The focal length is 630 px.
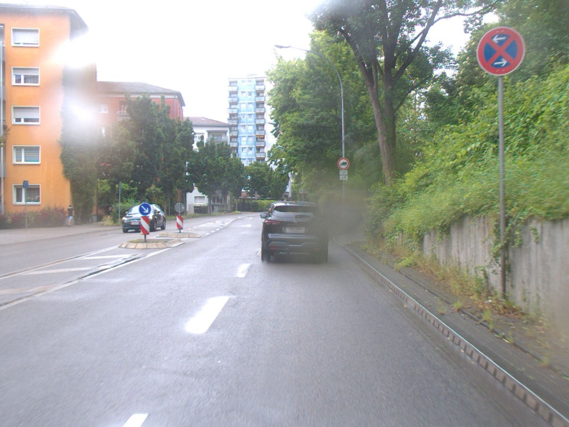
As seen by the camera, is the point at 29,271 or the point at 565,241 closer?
the point at 565,241

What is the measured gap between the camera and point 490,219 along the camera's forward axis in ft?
29.6

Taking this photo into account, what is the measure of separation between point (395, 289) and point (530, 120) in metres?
3.62

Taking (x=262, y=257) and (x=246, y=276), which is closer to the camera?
(x=246, y=276)

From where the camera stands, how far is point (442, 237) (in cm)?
1159

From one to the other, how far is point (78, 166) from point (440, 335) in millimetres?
44248

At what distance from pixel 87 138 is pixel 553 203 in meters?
48.4

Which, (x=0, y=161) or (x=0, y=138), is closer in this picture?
(x=0, y=138)

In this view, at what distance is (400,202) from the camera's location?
59.4 ft

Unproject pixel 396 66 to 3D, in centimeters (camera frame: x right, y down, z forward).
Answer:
(589, -735, 3262)

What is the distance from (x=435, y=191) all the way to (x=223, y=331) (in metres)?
7.56

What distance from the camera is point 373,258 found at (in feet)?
53.1

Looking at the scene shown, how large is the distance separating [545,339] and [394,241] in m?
11.1

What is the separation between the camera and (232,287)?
11601mm

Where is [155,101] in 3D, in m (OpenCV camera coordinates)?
(-13.90, -11.54, 68.36)

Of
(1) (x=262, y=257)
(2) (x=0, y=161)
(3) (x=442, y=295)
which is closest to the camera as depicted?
(3) (x=442, y=295)

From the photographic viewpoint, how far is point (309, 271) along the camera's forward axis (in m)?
14.2

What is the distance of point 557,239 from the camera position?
6787 mm

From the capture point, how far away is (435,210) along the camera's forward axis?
11.6m

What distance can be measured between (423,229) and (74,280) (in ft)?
23.5

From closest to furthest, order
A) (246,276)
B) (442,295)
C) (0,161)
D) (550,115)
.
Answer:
(550,115), (442,295), (246,276), (0,161)

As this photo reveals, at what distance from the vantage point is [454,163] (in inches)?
517

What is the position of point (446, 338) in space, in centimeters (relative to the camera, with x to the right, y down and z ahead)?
(189, 138, 724)
